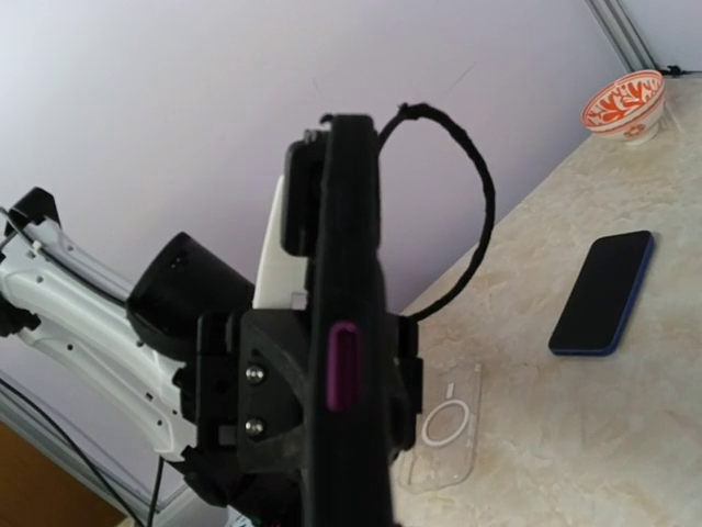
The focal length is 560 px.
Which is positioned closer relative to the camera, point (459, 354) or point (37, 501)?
point (459, 354)

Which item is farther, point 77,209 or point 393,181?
point 393,181

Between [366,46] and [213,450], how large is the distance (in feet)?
1.974

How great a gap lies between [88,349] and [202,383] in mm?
276

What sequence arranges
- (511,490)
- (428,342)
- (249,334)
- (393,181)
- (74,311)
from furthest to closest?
(393,181) → (428,342) → (511,490) → (74,311) → (249,334)

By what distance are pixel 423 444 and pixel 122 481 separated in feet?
1.646

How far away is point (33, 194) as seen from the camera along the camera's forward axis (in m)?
0.410

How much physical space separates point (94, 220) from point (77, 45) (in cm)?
22.2

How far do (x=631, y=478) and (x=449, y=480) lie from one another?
0.547ft

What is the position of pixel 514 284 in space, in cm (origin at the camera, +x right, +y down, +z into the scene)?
(19.3, 2.4, 62.3)

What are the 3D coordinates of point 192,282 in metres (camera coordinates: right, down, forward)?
(-0.086, 0.011, 0.308)

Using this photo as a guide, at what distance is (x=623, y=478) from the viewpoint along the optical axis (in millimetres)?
357

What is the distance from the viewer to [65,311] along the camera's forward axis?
382mm

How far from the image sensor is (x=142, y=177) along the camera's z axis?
0.689 meters

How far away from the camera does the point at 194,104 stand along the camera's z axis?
67.9cm

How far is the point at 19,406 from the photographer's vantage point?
0.699 meters

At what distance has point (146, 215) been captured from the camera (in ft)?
2.308

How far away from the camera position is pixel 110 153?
2.205ft

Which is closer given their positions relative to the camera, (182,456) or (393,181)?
(182,456)

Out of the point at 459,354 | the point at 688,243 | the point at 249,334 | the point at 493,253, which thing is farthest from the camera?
the point at 493,253

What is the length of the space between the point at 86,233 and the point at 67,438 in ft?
0.926

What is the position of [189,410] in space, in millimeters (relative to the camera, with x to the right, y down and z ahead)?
(-106, 99, 366)

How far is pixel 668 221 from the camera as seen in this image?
20.14 inches
